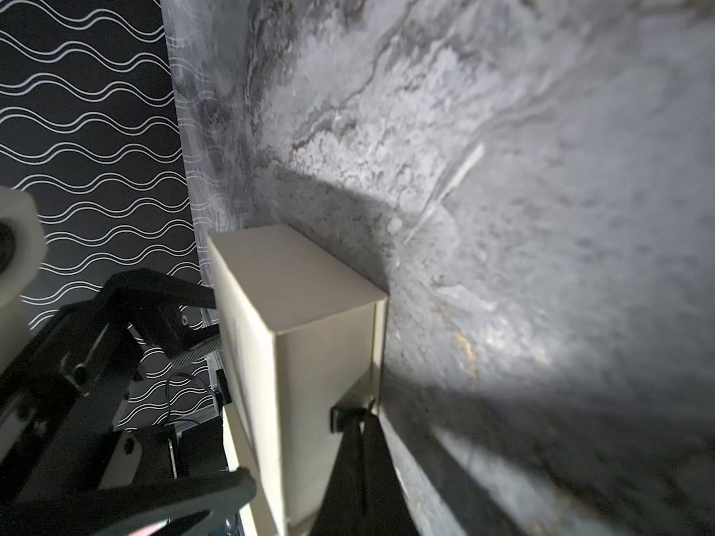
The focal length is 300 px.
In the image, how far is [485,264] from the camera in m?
0.059

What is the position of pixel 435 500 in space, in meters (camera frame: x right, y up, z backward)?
(0.023, -0.063, -0.087)

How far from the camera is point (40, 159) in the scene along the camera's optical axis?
17.25 inches

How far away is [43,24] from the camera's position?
394mm

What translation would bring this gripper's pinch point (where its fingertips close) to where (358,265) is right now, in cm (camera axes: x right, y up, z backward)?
(-0.3, 5.0, -0.3)

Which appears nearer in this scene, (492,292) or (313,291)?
(492,292)

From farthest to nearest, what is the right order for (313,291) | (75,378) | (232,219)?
(232,219) → (75,378) → (313,291)

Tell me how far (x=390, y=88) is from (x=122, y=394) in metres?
0.205

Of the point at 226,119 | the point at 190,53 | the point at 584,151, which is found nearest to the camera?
the point at 584,151

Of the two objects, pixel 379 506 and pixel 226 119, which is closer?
pixel 379 506

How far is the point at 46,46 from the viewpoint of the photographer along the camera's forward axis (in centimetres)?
40.2

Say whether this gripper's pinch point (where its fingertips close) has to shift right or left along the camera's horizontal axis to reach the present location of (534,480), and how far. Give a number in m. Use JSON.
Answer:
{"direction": "right", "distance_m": 0.032}

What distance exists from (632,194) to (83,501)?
0.154m

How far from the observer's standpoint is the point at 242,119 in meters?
0.177

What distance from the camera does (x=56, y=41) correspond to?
406 mm

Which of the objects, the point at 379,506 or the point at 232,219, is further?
the point at 232,219

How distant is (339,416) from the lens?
0.092 m

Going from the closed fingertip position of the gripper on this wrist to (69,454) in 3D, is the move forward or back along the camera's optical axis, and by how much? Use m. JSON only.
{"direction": "forward", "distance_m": 0.034}

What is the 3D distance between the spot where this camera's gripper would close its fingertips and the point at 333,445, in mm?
13

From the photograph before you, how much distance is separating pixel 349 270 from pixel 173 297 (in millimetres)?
136

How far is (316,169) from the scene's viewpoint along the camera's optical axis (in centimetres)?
11.2

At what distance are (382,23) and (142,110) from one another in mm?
563

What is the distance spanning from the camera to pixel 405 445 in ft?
0.312

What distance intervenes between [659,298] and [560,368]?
0.060ft

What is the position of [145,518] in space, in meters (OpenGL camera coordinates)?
(-0.067, -0.074, -0.099)

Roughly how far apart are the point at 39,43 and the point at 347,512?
62.2 centimetres

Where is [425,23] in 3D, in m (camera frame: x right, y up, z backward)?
(0.014, 0.048, -0.061)
